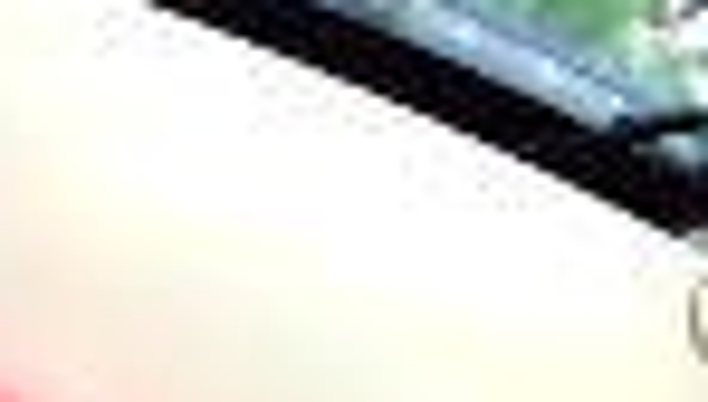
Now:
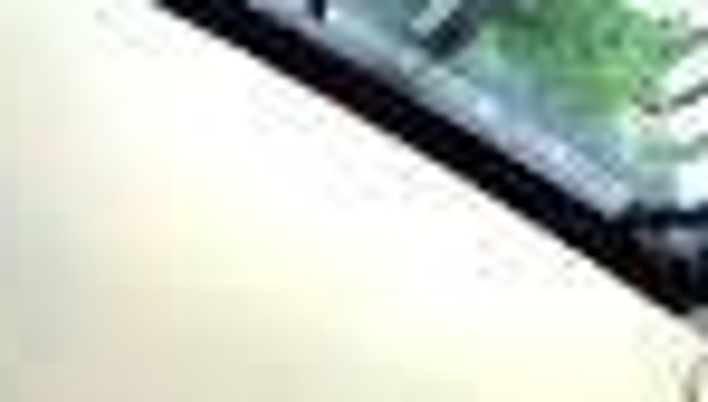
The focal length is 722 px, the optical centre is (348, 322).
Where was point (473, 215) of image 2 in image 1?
[452, 149]
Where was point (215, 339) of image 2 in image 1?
[158, 323]
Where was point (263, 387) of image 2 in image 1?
[214, 369]
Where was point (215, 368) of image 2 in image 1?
[160, 354]
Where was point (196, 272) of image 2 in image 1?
[131, 254]
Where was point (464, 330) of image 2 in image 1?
[436, 281]
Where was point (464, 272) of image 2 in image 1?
[431, 219]
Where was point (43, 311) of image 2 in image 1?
out of view
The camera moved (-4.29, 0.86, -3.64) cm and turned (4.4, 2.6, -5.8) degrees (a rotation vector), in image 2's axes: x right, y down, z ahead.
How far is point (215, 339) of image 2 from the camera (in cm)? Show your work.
Same point in image 1: (158, 323)
Lens distortion: small
Without the rotation = (158, 323) rotated by (-4.4, -2.6, 5.8) degrees = (120, 358)
Parallax in x = 120 - 215 = -95 px
Pixels from centre = 120 - 348 = -228 px
Depth = (focal length · move right - pixels from centre · move ahead) / parallax = (722 · (-4.29) - (-228) · (-3.64)) / (-95) = (-3097.38 - 829.92) / (-95) = -3927.3 / (-95) = 41.3 cm
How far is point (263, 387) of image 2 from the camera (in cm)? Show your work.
Same point in image 1: (214, 369)
Lens distortion: small
Without the rotation = (214, 369) rotated by (-4.4, -2.6, 5.8) degrees = (172, 410)
Parallax in x = 172 - 263 = -91 px
Pixels from centre = 172 - 348 = -176 px
Depth = (focal length · move right - pixels from centre · move ahead) / parallax = (722 · (-4.29) - (-176) · (-3.64)) / (-91) = (-3097.38 - 640.64) / (-91) = -3738.02 / (-91) = 41.1 cm
